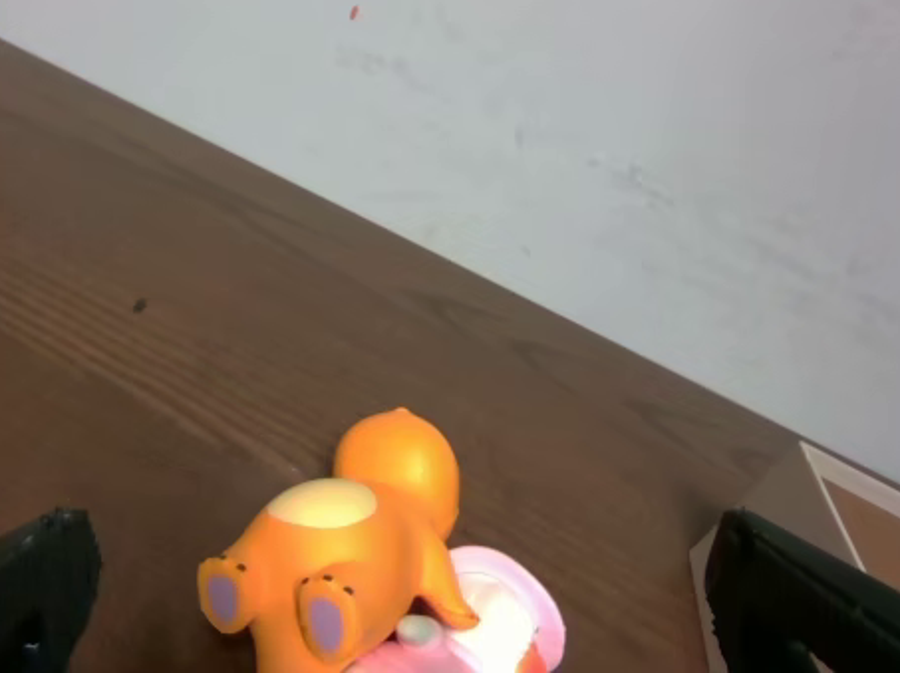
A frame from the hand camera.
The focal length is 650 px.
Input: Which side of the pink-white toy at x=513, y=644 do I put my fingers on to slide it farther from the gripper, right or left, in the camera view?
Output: left
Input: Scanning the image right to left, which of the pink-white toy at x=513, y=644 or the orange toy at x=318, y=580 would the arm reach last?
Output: the orange toy
